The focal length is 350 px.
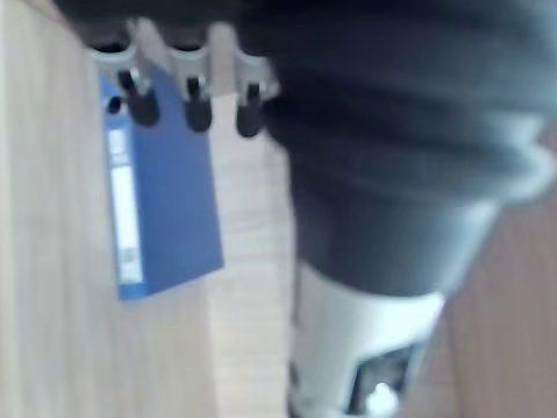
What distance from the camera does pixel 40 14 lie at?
305 millimetres

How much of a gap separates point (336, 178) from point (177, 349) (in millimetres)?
478

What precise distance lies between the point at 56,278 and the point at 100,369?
0.347ft

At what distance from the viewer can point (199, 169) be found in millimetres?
522

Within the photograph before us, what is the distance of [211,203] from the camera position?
0.54 meters

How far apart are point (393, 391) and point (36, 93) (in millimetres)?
359

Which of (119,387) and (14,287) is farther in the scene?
(119,387)

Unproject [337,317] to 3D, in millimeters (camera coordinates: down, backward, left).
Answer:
(23, -80, -13)

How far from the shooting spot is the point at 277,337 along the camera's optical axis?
0.54 m

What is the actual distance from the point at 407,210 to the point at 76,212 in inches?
13.80

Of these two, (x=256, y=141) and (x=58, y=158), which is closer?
(x=58, y=158)

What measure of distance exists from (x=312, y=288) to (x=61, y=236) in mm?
314

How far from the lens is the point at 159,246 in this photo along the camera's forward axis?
402 millimetres

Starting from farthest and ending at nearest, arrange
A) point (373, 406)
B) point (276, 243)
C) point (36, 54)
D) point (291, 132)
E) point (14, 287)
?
point (276, 243) → point (36, 54) → point (14, 287) → point (373, 406) → point (291, 132)

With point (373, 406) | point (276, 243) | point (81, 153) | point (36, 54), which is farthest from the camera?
point (276, 243)

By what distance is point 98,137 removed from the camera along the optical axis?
375 mm

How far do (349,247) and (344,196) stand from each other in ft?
0.04

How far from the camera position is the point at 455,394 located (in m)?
0.50

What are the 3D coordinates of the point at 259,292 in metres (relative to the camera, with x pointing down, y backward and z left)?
(0.126, -0.543, 0.030)

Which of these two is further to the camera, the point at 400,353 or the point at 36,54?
the point at 36,54

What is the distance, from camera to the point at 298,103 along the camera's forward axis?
63 millimetres

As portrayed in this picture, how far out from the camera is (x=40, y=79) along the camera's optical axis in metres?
0.31

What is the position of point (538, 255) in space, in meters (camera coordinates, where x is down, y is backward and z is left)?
(0.033, -0.272, -0.187)
